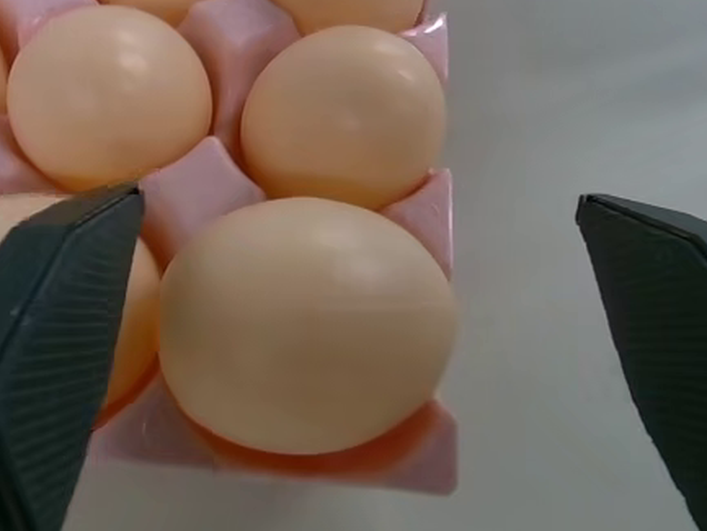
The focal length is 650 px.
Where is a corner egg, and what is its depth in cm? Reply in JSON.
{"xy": [309, 324], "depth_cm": 8.5}
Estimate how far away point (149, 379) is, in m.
0.099
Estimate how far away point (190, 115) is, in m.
0.121
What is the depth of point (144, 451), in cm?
9.6
